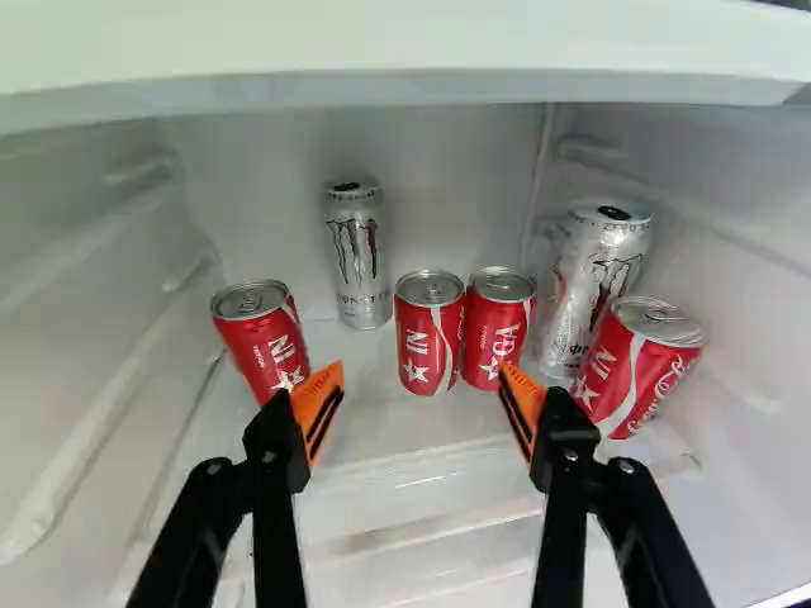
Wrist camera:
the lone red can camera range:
22.0 centimeters.
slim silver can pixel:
column 357, row 261
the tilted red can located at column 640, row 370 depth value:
19.8 centimeters.
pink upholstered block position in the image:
Not found.
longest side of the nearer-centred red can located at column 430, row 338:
11.1 centimeters.
